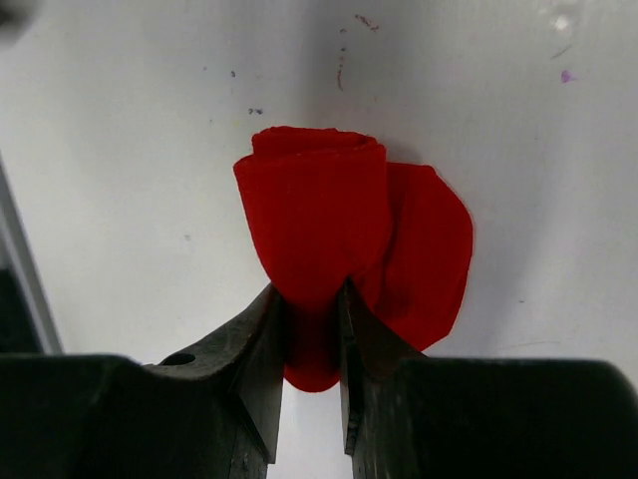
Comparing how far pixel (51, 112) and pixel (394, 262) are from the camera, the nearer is pixel (394, 262).
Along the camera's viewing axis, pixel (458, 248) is 129 millimeters out.
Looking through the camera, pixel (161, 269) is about 207 millimeters away.
